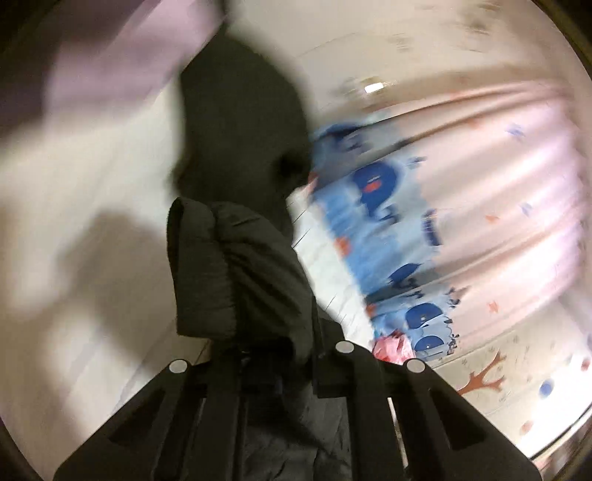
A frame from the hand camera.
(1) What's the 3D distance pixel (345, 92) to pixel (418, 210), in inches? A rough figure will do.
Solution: It comes to 25 inches.
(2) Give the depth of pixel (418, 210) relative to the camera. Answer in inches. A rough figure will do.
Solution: It's about 35 inches away.
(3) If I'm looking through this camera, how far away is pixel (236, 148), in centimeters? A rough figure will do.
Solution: The camera is 28 centimeters from pixel (236, 148).
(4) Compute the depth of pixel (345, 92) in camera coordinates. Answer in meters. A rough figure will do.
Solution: Depth: 0.85 meters.
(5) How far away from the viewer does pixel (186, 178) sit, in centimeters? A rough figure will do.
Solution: That's 30 centimeters.
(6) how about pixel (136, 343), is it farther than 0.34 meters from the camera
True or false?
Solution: False
